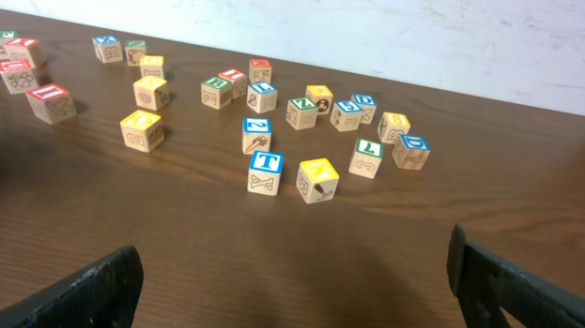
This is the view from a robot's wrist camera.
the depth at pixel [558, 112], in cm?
Maybe 55.7 centimeters.

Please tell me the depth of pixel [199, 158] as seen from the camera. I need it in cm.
It's 32.5 centimeters away.

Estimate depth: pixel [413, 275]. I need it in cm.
I'd say 25.1 centimeters.

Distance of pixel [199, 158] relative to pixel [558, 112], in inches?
Straight line: 25.2 inches.

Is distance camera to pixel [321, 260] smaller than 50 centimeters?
yes

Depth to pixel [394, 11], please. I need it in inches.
Close to 19.6 inches.

